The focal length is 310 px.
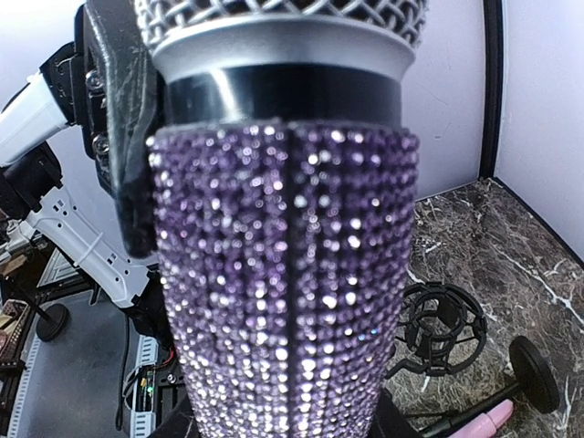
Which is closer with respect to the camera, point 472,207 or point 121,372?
point 121,372

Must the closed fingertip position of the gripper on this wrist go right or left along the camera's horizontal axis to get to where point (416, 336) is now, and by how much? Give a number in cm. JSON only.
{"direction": "right", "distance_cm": 11.8}

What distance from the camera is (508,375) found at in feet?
1.05

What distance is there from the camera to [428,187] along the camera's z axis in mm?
683

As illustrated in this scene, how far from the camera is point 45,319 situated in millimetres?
596

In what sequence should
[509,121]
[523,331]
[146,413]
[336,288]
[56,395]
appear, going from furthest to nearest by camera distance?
[509,121] → [56,395] → [146,413] → [523,331] → [336,288]

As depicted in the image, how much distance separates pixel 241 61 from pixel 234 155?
1.5cm

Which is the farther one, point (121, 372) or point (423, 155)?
point (423, 155)

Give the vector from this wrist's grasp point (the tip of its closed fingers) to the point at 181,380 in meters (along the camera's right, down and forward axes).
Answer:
(-0.165, 0.207, 0.347)

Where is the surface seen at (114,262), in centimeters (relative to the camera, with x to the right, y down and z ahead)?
(-23.7, 5.9, 39.3)

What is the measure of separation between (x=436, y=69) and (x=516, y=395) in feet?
1.88

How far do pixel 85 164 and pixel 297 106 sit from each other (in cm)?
63.2

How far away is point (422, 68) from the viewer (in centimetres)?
51.1

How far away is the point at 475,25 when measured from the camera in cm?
45.9

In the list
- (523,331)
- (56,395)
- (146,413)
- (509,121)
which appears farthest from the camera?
(509,121)

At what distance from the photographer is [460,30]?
0.47 meters

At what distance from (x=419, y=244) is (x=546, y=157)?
0.33 metres

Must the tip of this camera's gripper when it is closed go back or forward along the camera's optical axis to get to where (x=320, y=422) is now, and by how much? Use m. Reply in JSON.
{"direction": "back", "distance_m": 0.037}

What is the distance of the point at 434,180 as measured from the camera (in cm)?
67.4

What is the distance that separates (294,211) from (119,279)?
0.42 meters

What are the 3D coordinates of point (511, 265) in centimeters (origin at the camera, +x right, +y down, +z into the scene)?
(40.2, 8.1, 44.7)

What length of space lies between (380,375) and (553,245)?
62.7 cm

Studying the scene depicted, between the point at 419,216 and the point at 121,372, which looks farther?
the point at 419,216

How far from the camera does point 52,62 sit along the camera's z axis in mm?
166

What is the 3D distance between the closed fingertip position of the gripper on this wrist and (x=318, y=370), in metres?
0.05

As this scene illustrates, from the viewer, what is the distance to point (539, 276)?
0.41 meters

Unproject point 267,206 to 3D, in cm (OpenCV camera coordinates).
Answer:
(-0.2, -0.2, 4.6)
